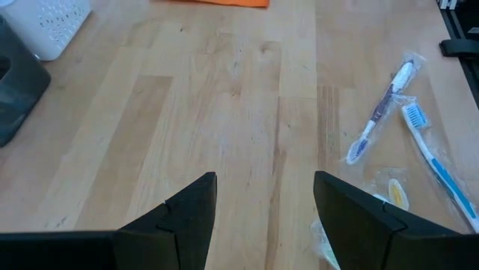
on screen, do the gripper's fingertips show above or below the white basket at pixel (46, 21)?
below

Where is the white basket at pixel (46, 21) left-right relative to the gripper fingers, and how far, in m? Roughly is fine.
0.26 metres left

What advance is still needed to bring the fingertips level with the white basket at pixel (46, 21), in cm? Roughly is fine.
~24 centimetres

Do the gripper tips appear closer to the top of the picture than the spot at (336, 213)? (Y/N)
Y

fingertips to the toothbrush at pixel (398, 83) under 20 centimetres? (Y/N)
N

